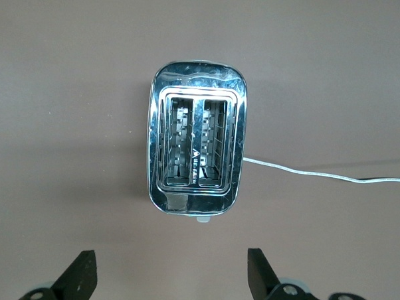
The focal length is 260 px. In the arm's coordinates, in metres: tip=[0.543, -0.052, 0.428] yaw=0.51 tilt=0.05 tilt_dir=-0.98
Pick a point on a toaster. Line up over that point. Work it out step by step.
Toaster: at (198, 156)
Where the gripper would land: (180, 161)
Error right in the picture ≈ 0.029 m
Error up in the picture ≈ 0.024 m
Picture right, in the arm's axes = (cos(yaw), sin(yaw)) = (cos(0.51), sin(0.51)) = (0.873, 0.488)
Picture up, in the arm's axes = (-sin(yaw), cos(yaw)) = (-0.488, 0.873)
Move = error right × picture right + error up × picture up = 0.029 × (0.873, 0.488) + 0.024 × (-0.488, 0.873) = (0.014, 0.035) m
Target = tip + move = (0.543, -0.052) + (0.014, 0.035) = (0.557, -0.017) m
Distance to move = √(0.014² + 0.035²) = 0.038 m
Lined up before the move (within 0.02 m)? 0.038 ≥ 0.02, so no
